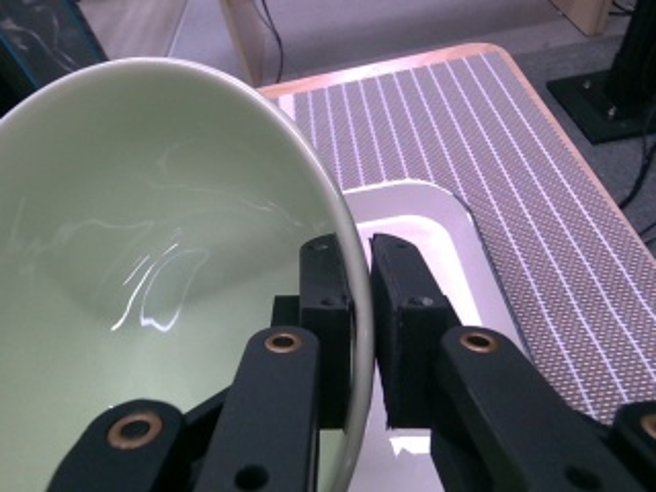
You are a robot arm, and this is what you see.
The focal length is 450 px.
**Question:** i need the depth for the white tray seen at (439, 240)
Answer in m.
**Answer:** around 0.220 m

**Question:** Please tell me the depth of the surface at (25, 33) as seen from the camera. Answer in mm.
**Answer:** around 1346 mm

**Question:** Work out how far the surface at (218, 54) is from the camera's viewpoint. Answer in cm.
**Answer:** around 185.0 cm

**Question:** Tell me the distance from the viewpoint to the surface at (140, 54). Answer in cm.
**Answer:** around 199.9 cm

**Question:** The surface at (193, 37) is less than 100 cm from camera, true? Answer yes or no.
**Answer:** no

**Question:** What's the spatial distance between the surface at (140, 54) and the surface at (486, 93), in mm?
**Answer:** around 2102 mm

